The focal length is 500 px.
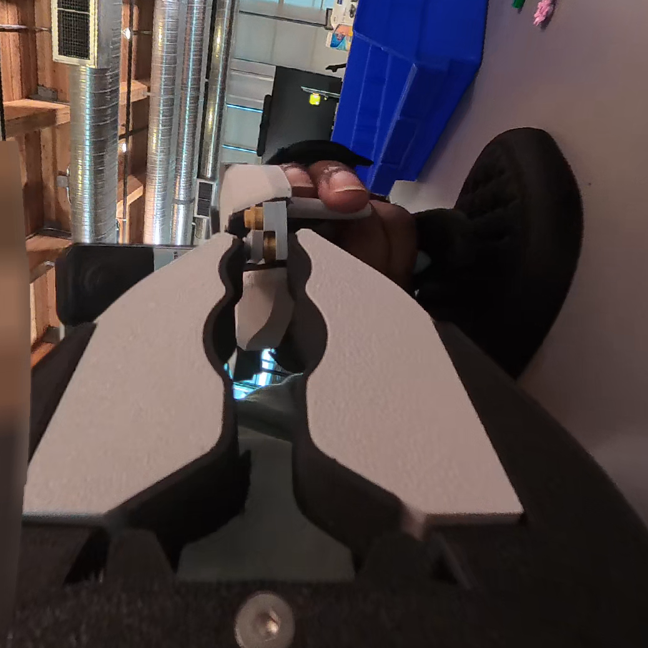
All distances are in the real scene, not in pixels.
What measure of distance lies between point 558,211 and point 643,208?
0.037 m

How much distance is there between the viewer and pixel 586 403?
179 millimetres

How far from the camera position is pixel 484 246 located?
0.231 meters

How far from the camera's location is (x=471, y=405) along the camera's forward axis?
83mm

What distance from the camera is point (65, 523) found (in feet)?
0.204

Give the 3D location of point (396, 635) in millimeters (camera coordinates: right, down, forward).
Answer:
(6, 30, 54)

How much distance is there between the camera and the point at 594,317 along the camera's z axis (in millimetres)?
183

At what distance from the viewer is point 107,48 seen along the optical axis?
330.7 cm

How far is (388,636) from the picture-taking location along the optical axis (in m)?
0.053

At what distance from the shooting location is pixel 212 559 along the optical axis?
240 mm

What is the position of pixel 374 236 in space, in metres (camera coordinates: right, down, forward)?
(0.021, -0.041, 0.226)

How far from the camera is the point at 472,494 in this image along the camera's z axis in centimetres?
7.1

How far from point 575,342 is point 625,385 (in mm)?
31

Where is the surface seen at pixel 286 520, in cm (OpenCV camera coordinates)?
(-2.1, 9.4, 25.7)
